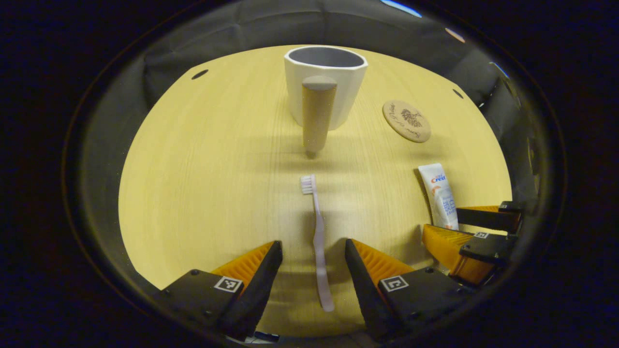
pale pink toothbrush in view:
yes
camera depth of the spot at column 241, row 123 (centimeters):
19.0
